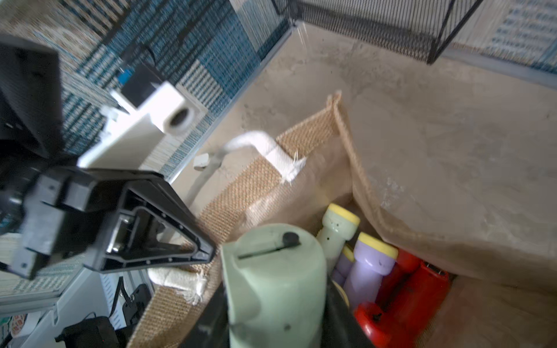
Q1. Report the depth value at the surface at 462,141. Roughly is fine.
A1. It's about 0.30 meters away.

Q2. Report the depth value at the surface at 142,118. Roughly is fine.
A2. It's about 0.15 meters away.

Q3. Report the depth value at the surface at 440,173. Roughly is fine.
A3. It's about 0.29 meters away.

